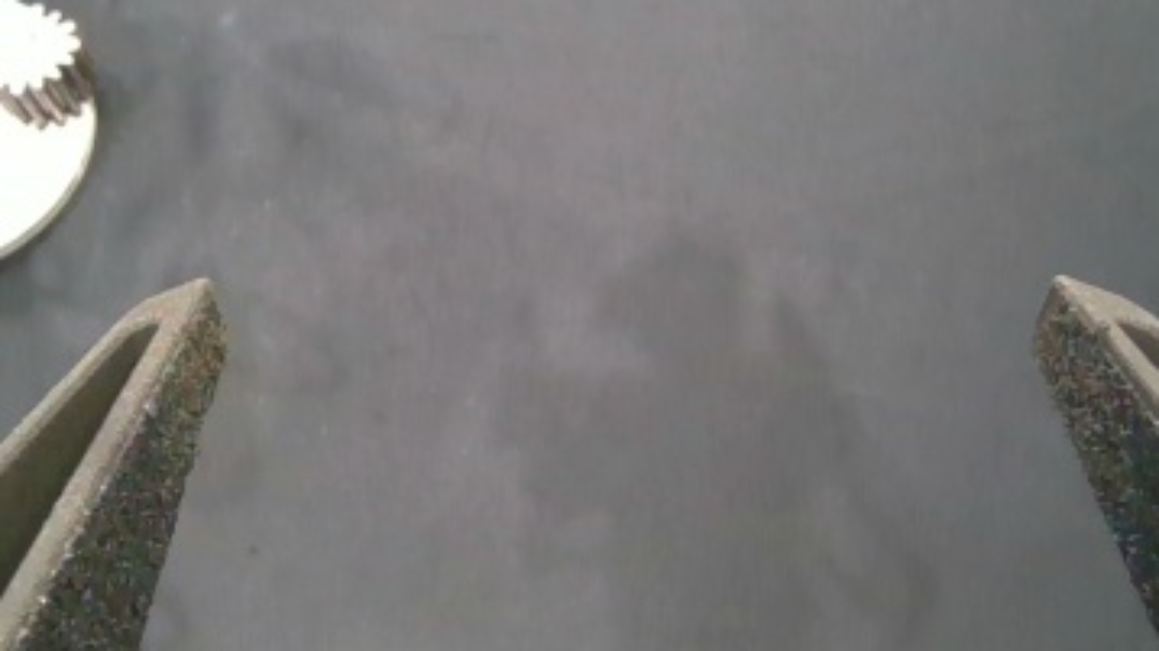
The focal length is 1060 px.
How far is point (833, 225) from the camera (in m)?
0.452
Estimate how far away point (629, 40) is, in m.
0.479
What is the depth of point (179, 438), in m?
0.114
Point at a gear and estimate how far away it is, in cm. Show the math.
Location: (40, 69)
Edge pixels: (7, 107), (78, 36)
Size in the image = √((78 - 7)² + (107 - 36)²) = 100 px
Physical size ≈ 4.1 cm
Depth = focal length · physical size / size in the image = 1060 · 4.1 / 100 = 43.5 cm
